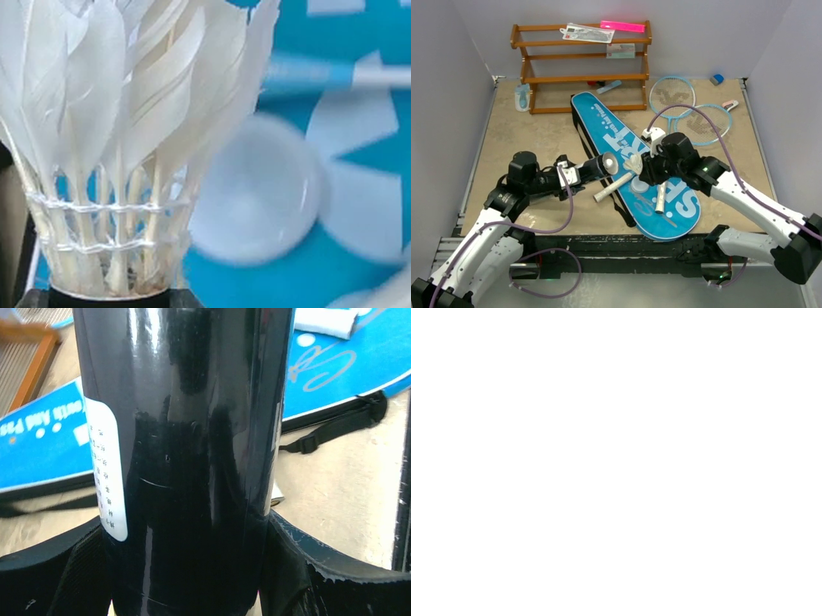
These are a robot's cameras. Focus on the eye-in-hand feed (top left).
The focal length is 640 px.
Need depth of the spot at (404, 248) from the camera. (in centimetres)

It's 27.3 cm away.

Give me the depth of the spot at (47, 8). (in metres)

0.103 m, roughly.

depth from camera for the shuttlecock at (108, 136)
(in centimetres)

Its depth is about 10.4 cm.

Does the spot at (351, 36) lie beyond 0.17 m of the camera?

Yes

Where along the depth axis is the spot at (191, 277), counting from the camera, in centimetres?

Somewhere near 28.4 cm.

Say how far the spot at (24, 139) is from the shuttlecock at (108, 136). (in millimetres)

My estimate is 16 mm.

